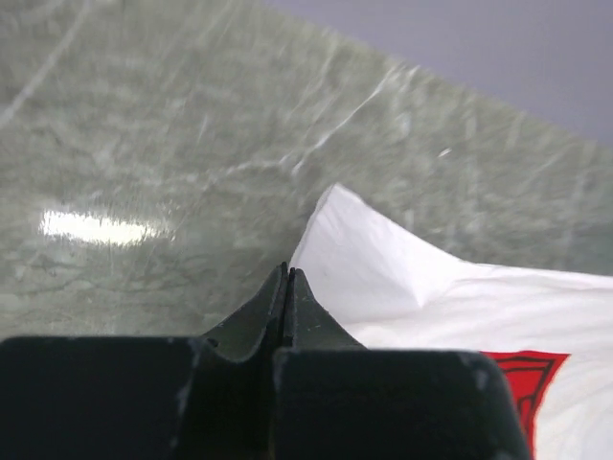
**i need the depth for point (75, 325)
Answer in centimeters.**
29.2 centimeters.

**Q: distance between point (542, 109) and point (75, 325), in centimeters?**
58.7 centimeters.

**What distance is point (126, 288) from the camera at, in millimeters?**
307 millimeters.

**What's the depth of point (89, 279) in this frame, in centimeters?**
29.7 centimeters.

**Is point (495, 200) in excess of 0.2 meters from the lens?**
Yes.

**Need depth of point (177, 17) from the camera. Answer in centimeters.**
33.0 centimeters.

